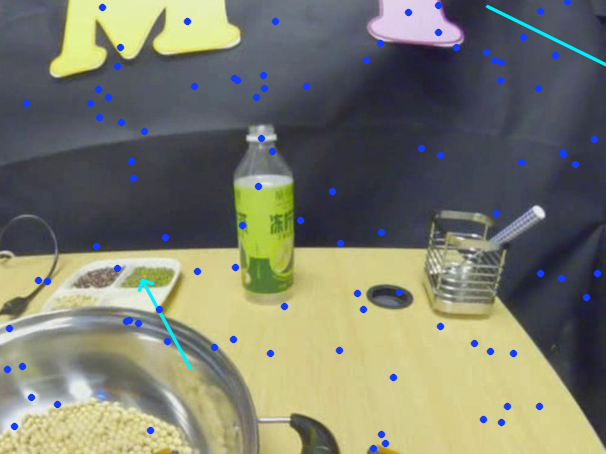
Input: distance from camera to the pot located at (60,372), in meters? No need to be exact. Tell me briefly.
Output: It's roughly 0.26 metres from the lens.
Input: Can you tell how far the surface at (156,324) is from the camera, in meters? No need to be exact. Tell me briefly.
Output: The camera is 0.27 metres from the surface at (156,324).
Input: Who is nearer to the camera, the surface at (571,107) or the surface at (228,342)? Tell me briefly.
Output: Pretty sure it's the surface at (228,342).
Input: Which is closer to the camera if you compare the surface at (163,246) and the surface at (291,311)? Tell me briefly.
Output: That's the surface at (291,311).
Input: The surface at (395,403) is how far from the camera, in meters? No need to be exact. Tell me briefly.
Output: Around 0.28 metres.
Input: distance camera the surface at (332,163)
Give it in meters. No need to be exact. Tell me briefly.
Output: That's 0.68 metres.
